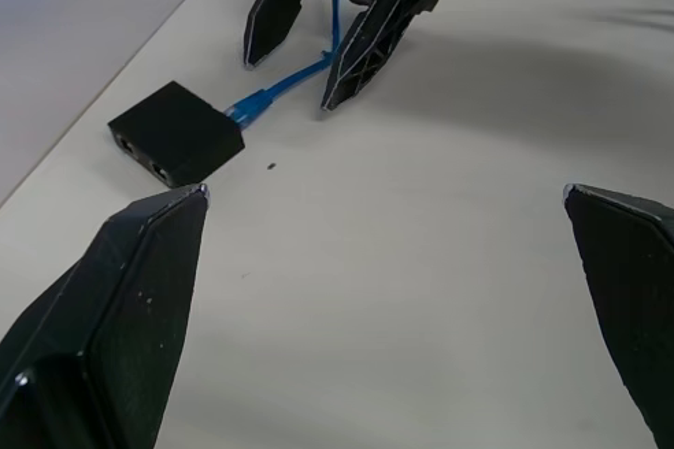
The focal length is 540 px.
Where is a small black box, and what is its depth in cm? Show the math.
Location: (181, 140)
Edge pixels: (140, 164), (213, 106)
Size in pixels = sqrt((213 - 140)^2 + (164 - 106)^2) = 93 px
Physical size: about 4.8 cm
Distance from the camera = focal length * physical size / size in pixels = 540 * 4.8 / 93 = 27.9 cm
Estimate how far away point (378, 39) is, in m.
0.276
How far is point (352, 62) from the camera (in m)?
0.276
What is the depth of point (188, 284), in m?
0.089
